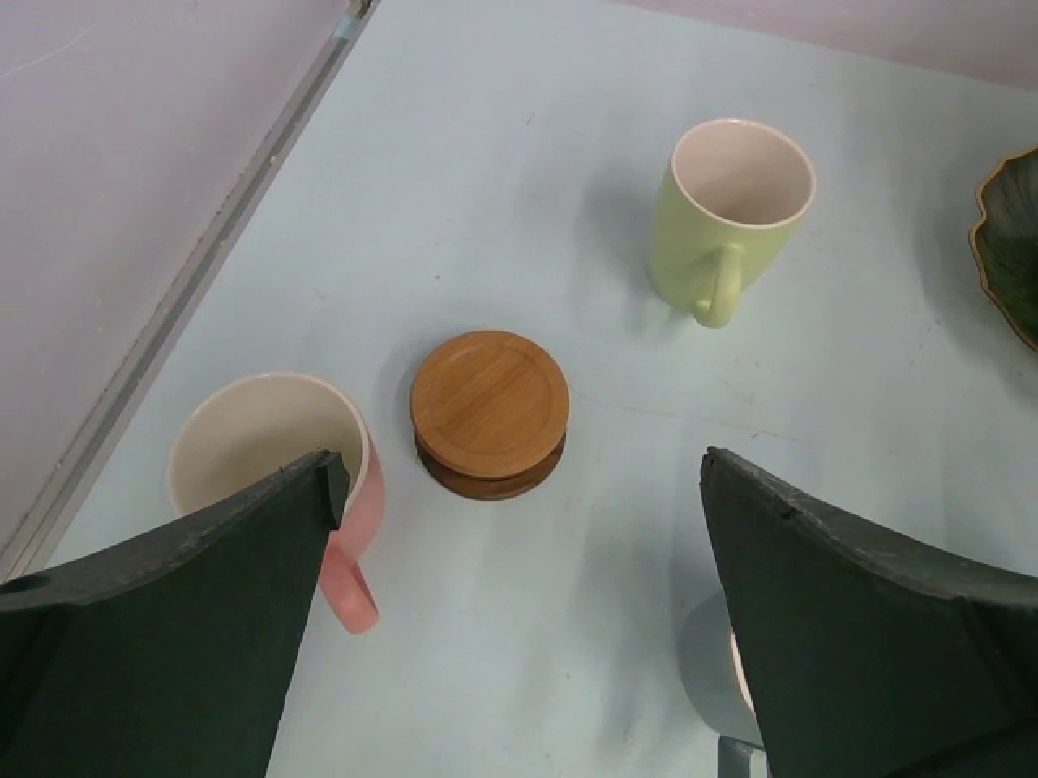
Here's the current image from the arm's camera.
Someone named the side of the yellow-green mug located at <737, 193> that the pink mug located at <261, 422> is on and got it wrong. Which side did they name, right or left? right
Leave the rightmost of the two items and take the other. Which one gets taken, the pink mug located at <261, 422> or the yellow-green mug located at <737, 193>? the pink mug
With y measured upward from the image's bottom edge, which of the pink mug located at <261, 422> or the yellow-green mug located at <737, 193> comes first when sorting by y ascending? the pink mug
